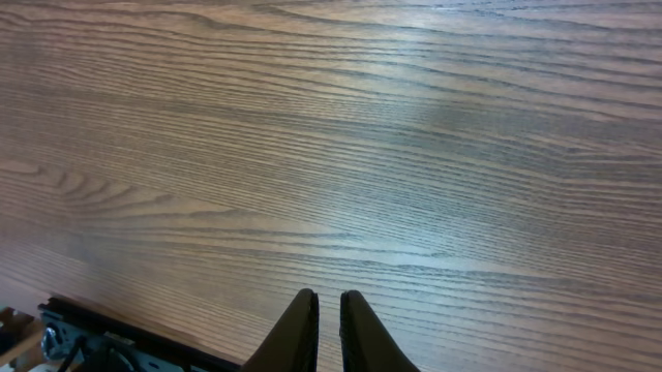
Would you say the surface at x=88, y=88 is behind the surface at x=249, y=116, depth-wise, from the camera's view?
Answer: Yes.
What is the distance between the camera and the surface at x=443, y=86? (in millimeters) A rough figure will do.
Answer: ~212 mm.
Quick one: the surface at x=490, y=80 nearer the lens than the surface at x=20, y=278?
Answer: Yes.
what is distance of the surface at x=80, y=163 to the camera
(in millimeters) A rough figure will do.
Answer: ~349 mm.
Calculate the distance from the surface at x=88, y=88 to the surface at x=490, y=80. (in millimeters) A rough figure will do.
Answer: ~339 mm.
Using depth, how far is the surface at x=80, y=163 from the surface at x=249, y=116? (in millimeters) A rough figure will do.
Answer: ~219 mm.
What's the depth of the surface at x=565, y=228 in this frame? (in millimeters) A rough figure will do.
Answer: ~218 mm.
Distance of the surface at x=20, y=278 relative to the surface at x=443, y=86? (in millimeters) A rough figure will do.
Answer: ~616 mm.
